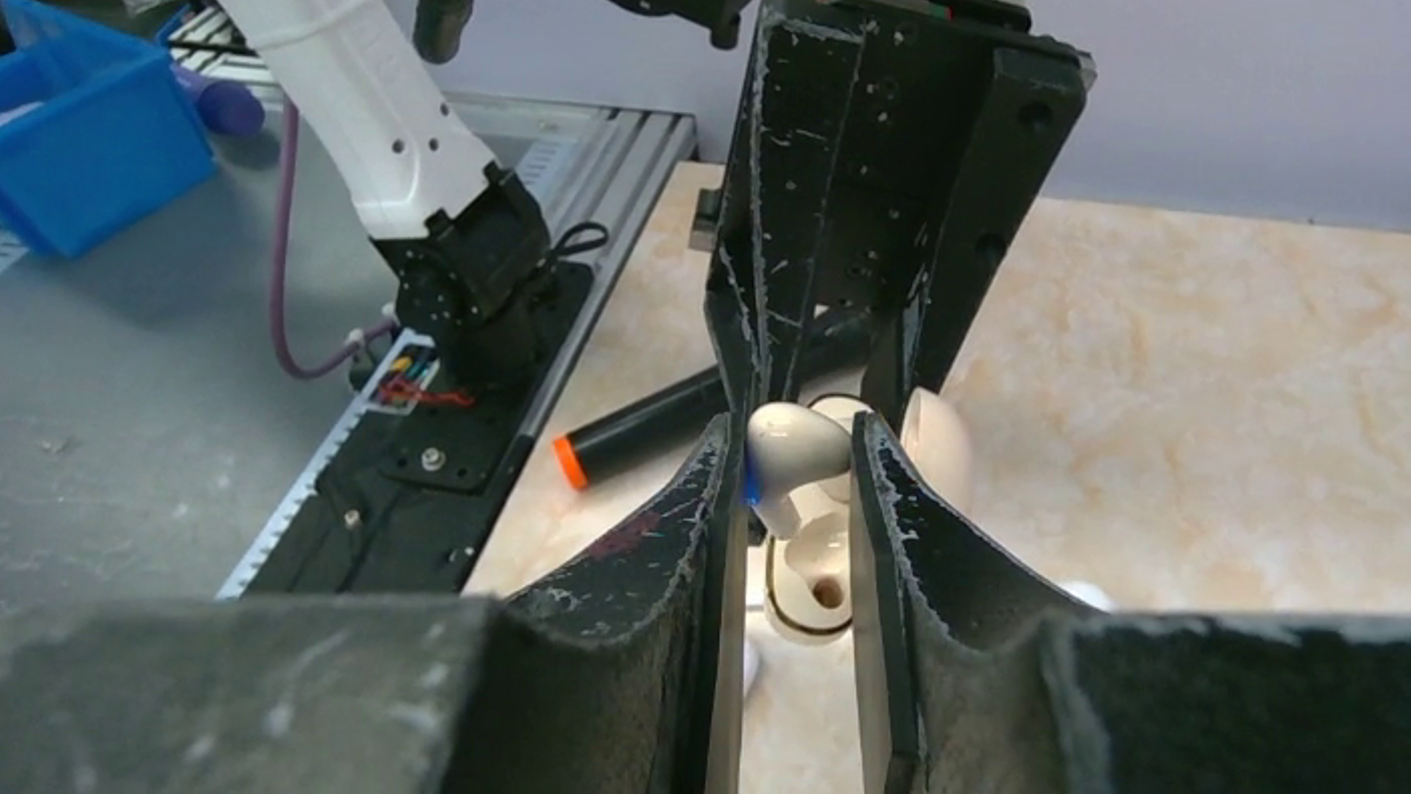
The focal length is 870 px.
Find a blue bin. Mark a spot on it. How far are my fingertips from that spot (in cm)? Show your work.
Where the fingertips would meet: at (805, 437), depth ≈ 14.9 cm
Blue bin: at (77, 131), depth ≈ 63.5 cm
Forward = object depth - fingertip depth = 63.5 - 14.9 = 48.6 cm
Right of the fingertips ≈ -55.1 cm
Down from the fingertips ≈ -15.8 cm
Straight-line distance = √(forward² + right² + down²) = √(48.6² + (-55.1)² + (-15.8)²) = 75.2 cm
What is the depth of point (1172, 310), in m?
0.62
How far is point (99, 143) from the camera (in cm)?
65.2
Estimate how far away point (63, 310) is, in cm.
63.3
